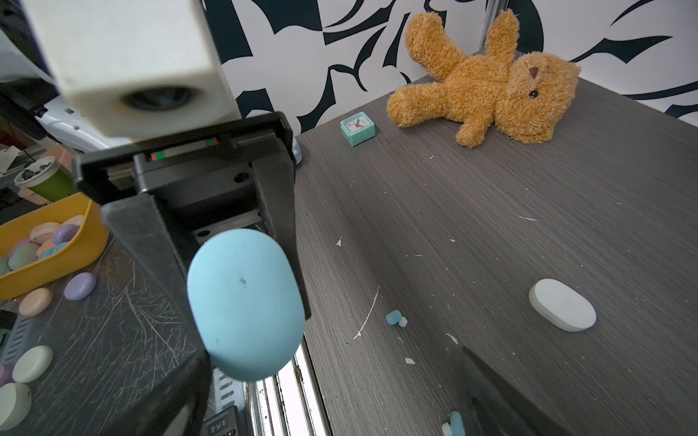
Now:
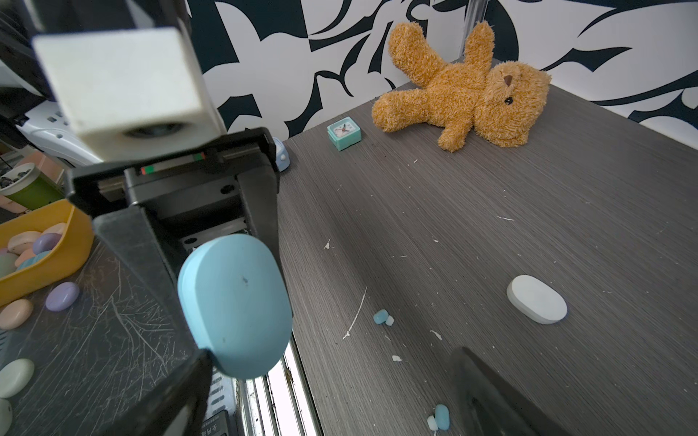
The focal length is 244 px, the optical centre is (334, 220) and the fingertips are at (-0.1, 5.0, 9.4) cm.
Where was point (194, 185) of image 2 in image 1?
[206, 172]
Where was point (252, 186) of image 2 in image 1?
[267, 174]
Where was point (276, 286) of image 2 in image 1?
[286, 285]
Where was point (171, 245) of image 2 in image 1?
[183, 237]
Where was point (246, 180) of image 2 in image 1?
[261, 167]
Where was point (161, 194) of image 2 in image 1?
[171, 182]
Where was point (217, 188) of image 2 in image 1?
[231, 176]
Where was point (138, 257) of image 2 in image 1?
[147, 248]
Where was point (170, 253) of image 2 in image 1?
[181, 245]
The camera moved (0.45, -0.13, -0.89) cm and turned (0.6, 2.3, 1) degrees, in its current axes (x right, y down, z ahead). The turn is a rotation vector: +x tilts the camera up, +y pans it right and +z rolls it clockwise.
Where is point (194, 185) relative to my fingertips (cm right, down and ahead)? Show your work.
Same point in image 1: (206, 172)
Lens distortion: small
Without the rotation = (206, 172) rotated by (-0.6, -2.3, -1) degrees = (193, 176)
Disparity in y = 176 - 185 = -9 px, too small to triangulate
Depth by eye ≈ 12.6 cm
Right of the camera = (x - centre x) · depth / focal length = (194 - 334) · 12.6 / 244 = -7.2 cm
Down from the camera = (y - centre y) · depth / focal length = (185 - 220) · 12.6 / 244 = -1.8 cm
From the fingertips = (right, down, depth) - fingertips = (-7.2, -1.8, 12.6) - (-0.1, 5.0, 9.4) = (-7.1, -6.8, 3.2) cm
If I closed now, would that point be between the fingertips? no
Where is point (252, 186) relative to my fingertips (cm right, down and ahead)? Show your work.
Same point in image 1: (267, 174)
Lens distortion: small
Without the rotation = (267, 174) rotated by (-0.6, -2.3, -1) degrees = (256, 177)
Disparity in y = 177 - 186 = -9 px, too small to triangulate
Depth by eye ≈ 13.3 cm
Right of the camera ≈ -4.5 cm
Down from the camera ≈ -1.7 cm
From the fingertips = (right, down, depth) - fingertips = (-4.5, -1.7, 13.3) - (-0.1, 5.0, 9.4) = (-4.4, -6.7, 3.9) cm
If I closed now, would that point be between the fingertips? no
